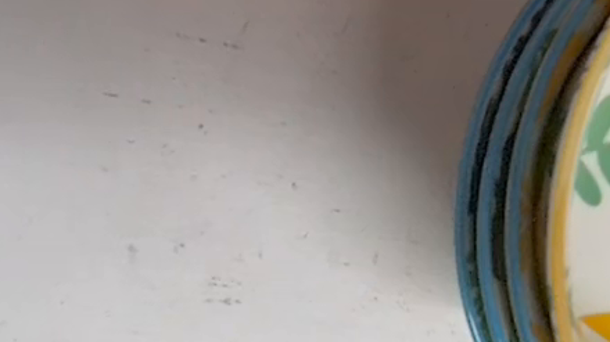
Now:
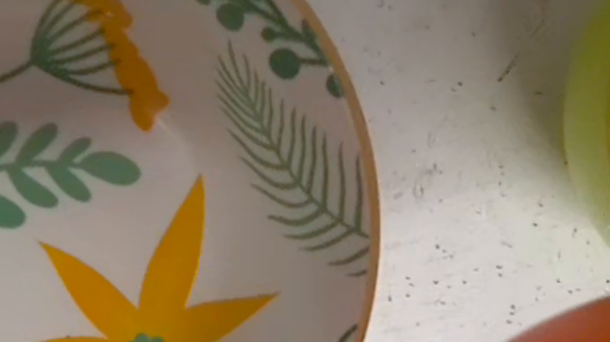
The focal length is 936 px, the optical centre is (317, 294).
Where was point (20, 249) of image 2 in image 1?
out of view
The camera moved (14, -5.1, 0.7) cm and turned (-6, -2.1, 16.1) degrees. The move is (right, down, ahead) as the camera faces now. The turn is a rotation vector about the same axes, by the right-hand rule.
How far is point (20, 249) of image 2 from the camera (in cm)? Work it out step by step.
Match in image 1: out of view, so can't triangulate
Depth by eye ≈ 19.9 cm
